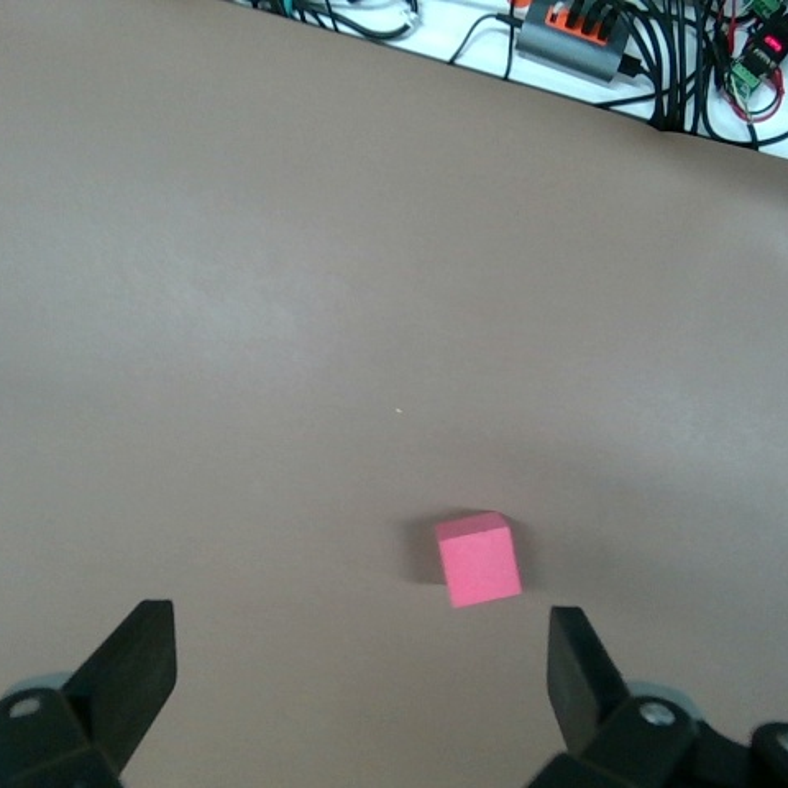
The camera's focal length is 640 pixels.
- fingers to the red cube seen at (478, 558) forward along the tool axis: 14.2 inches.
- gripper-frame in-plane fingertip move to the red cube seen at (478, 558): 2.9 inches right, 4.0 inches down.
